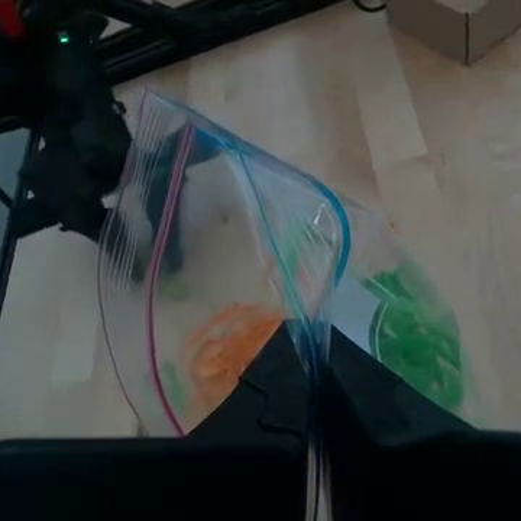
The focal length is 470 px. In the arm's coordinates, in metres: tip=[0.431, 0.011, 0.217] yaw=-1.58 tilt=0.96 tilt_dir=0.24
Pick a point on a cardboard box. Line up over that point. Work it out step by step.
Cardboard box: at (459, 26)
Where the gripper would land: (394, 472)
Offset right in the image ≈ 0.103 m
Offset up in the image ≈ 0.316 m
Image right, in the arm's axes = (cos(yaw), sin(yaw)) = (cos(-1.58), sin(-1.58)) = (-0.009, -1.000)
Image up, in the arm's axes = (-sin(yaw), cos(yaw)) = (1.000, -0.009)
Move = offset right × image right + offset up × image up = 0.103 × (-0.009, -1.000) + 0.316 × (1.000, -0.009) = (0.315, -0.106) m
Target = tip + move = (0.431, 0.011) + (0.315, -0.106) = (0.746, -0.095) m
Distance to move = √(0.315² + (-0.106)²) = 0.332 m
Already lined up (within 0.02 m)? 0.332 ≥ 0.02, so no
